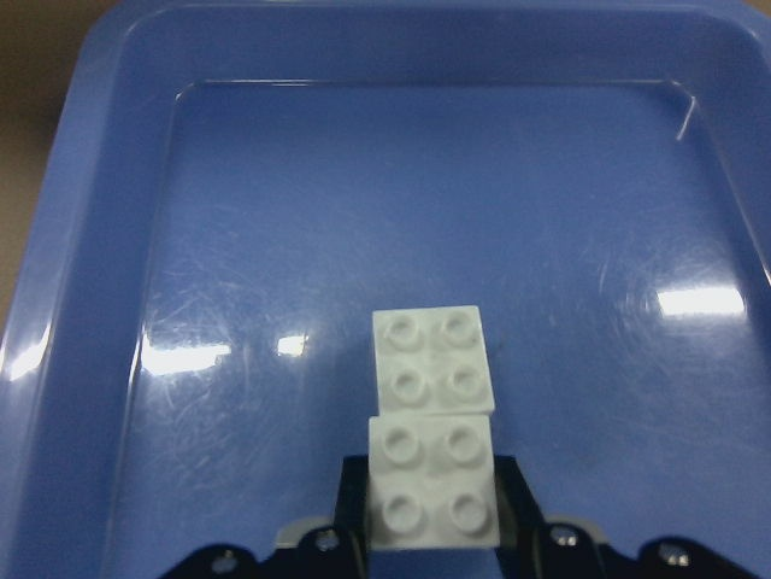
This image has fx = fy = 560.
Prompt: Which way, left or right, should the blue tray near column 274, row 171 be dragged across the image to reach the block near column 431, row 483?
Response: right

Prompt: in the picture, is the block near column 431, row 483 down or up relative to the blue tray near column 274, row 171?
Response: down

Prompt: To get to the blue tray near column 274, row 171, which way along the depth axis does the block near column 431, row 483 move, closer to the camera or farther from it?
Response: farther

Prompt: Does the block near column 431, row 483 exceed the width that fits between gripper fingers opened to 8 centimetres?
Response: no

